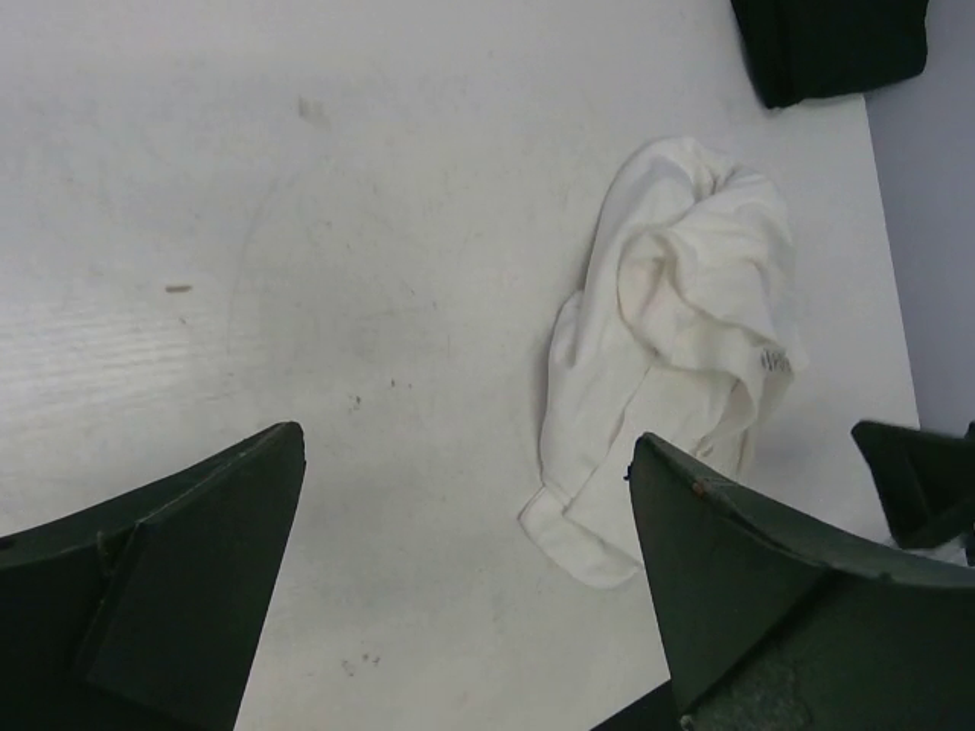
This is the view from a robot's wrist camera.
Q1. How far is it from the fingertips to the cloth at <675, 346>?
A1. The separation between the fingertips and the cloth at <675, 346> measures 303 mm.

